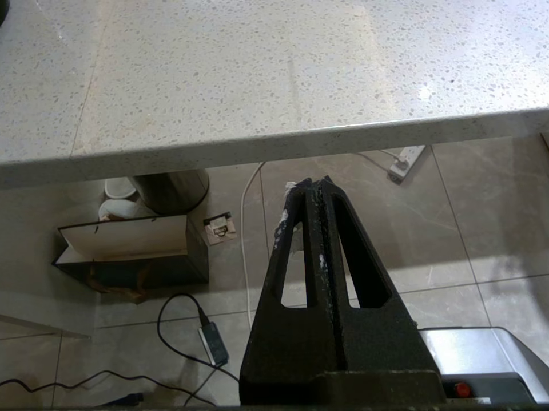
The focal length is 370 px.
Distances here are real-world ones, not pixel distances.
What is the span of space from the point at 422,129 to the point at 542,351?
1.015 meters

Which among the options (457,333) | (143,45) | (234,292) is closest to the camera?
(143,45)

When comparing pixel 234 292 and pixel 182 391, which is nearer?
pixel 182 391

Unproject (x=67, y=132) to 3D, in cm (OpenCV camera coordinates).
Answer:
(-17.0, -6.0, 30.5)

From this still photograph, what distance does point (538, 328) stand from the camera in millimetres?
1006

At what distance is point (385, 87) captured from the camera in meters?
0.322

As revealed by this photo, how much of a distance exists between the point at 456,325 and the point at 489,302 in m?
0.124

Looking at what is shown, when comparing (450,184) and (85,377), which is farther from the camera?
(450,184)

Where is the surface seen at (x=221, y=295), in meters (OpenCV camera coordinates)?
(-0.157, 0.267, 1.088)

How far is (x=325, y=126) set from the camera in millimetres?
304

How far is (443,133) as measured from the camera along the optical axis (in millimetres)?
324

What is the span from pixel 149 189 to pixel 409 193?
816mm

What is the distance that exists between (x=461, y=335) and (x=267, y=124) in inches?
27.55

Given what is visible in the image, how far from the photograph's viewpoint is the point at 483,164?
1244 mm

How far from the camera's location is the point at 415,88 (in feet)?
1.051

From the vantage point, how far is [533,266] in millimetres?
1083

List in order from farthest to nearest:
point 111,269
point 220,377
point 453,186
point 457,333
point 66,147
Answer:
point 453,186 > point 220,377 > point 111,269 > point 457,333 > point 66,147

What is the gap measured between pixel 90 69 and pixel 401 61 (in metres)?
0.281

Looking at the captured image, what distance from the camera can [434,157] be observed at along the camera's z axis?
1266mm

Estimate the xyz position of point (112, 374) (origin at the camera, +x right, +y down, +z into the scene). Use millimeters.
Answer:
(-444, 463, 1006)

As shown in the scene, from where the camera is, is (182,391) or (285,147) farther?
(182,391)

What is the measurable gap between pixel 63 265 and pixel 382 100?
0.865m

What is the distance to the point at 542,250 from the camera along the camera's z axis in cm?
110.3
